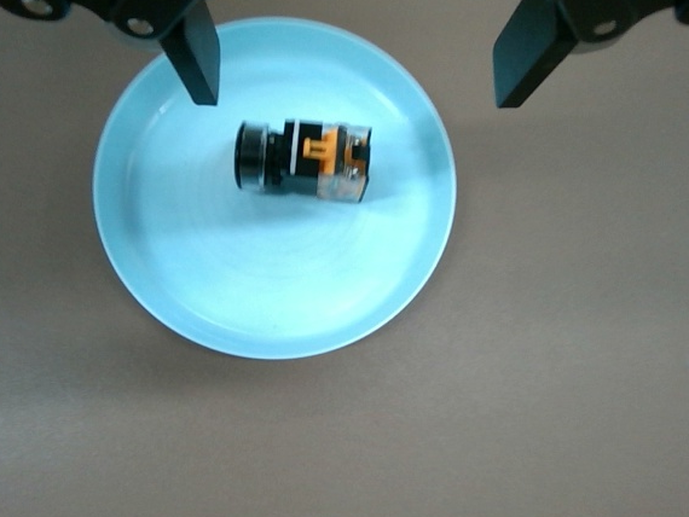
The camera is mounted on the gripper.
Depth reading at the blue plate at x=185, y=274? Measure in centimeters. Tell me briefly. Relative to the camera, the blue plate at x=185, y=274 sits at a depth of 23.4 cm.
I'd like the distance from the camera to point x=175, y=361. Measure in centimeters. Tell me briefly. Seen from the camera, point x=175, y=361 lies at a depth of 23.5 cm.
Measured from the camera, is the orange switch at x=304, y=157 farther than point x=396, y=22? nope
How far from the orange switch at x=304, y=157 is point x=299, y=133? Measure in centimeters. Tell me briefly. Going straight from point x=299, y=133 to the orange switch at x=304, y=157 covers 1.2 cm.
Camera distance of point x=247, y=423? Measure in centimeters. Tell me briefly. Along the camera's viewing axis, point x=247, y=423 is 23.2 cm out.
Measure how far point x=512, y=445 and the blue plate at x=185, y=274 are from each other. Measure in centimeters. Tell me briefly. The straight-line distance between point x=512, y=445 and the blue plate at x=185, y=274 is 18.9 cm.
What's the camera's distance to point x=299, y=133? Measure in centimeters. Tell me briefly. Point x=299, y=133 lies at roughly 22.6 cm from the camera.
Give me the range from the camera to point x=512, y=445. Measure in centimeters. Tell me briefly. The range from the camera to point x=512, y=445 is 24.3 cm.
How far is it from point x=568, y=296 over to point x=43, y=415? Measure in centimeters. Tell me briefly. A straight line from point x=568, y=296 to point x=43, y=415 would be 28.0 cm long.
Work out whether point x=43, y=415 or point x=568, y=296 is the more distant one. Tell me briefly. Ranking point x=43, y=415 and point x=568, y=296 by depth, the farther comes out as point x=568, y=296.
